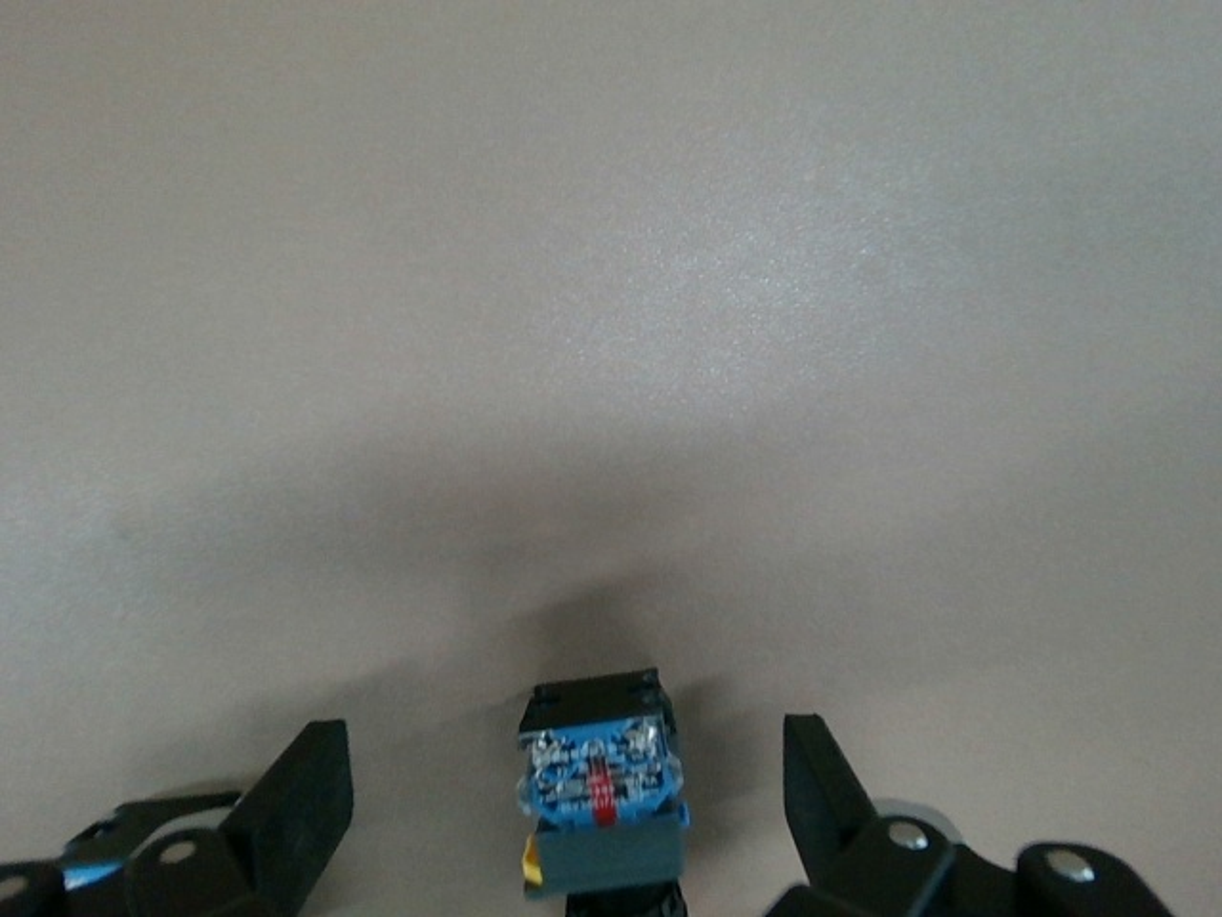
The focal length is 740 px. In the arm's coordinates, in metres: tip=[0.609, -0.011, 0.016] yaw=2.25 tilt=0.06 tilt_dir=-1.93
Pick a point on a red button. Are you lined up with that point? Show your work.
Red button: at (598, 791)
Where the gripper would land: (567, 728)
Gap right in the image ~ 0.006 m
Gap up in the image ~ -0.014 m
Image right, in the arm's axes = (cos(yaw), sin(yaw)) = (cos(2.25), sin(2.25)) = (-0.628, 0.778)
Image up, in the arm's axes = (-sin(yaw), cos(yaw)) = (-0.778, -0.628)
Move = gap right * image right + gap up * image up = 0.006 * (-0.628, 0.778) + (-0.014) * (-0.778, -0.628) = (0.007, 0.013) m
Goal = tip + move = (0.609, -0.011) + (0.007, 0.013) = (0.616, 0.002) m
Distance to move = sqrt(0.007**2 + 0.013**2) = 0.015 m
Lined up (within 0.02 m)? 0.015 < 0.02, so yes
